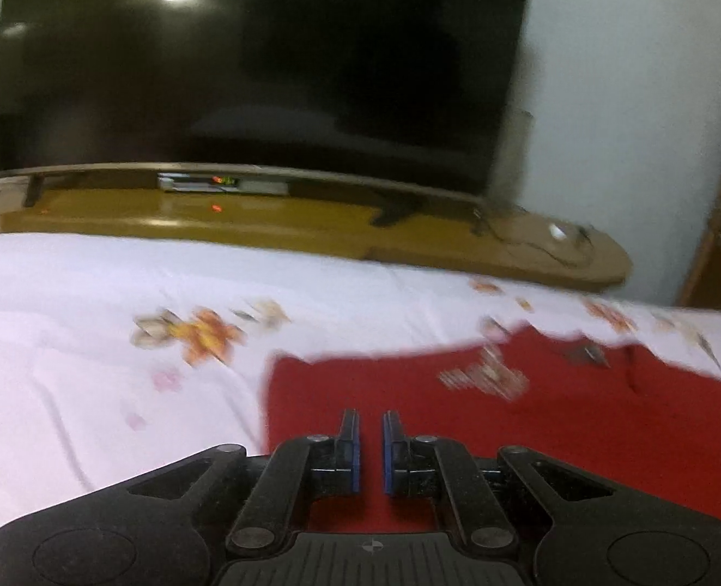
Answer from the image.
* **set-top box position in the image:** [220, 183]
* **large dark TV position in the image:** [264, 65]
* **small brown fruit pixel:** No small brown fruit in this image.
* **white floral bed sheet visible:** Yes.
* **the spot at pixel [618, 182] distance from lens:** 42 inches.
